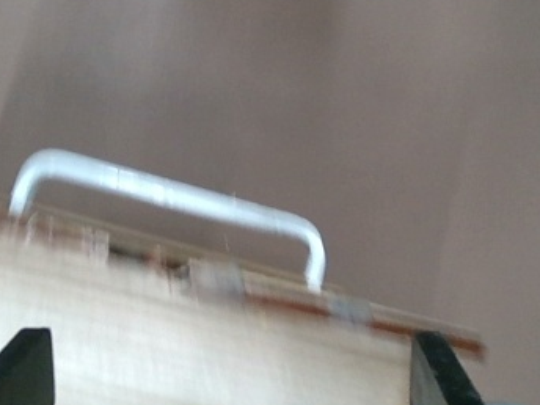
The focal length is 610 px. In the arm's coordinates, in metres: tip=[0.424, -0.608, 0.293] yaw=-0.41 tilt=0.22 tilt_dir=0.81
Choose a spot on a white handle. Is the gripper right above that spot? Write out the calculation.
White handle: at (79, 167)
Going straight down, the gripper lands at: (228, 278)
Error right in the picture ≈ -0.113 m
Error up in the picture ≈ 0.073 m
Picture right, in the arm's axes = (cos(yaw), sin(yaw)) = (cos(-0.41), sin(-0.41)) = (0.917, -0.399)
Picture up, in the arm's axes = (-sin(yaw), cos(yaw)) = (0.399, 0.917)
Move = error right × picture right + error up × picture up = -0.113 × (0.917, -0.399) + 0.073 × (0.399, 0.917) = (-0.074, 0.112) m
Target = tip + move = (0.424, -0.608) + (-0.074, 0.112) = (0.350, -0.496) m
Distance to move = √((-0.074)² + 0.112²) = 0.134 m
Lined up (within 0.02 m)? 0.134 ≥ 0.02, so no
